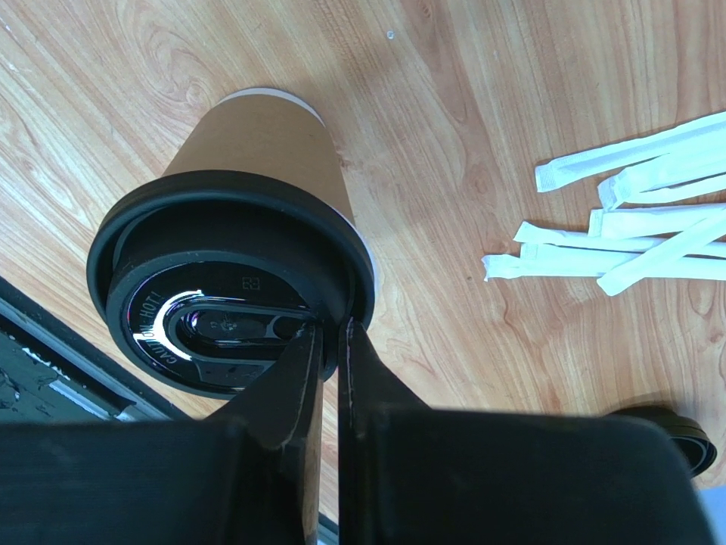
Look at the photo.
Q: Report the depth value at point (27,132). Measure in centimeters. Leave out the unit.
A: 21.0
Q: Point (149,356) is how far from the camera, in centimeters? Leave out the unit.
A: 14.9
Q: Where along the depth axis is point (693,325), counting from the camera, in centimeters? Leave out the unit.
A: 33.4
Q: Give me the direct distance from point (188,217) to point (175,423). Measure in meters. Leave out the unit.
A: 0.101
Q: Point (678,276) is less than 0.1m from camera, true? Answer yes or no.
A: no
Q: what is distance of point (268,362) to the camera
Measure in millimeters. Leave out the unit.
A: 149
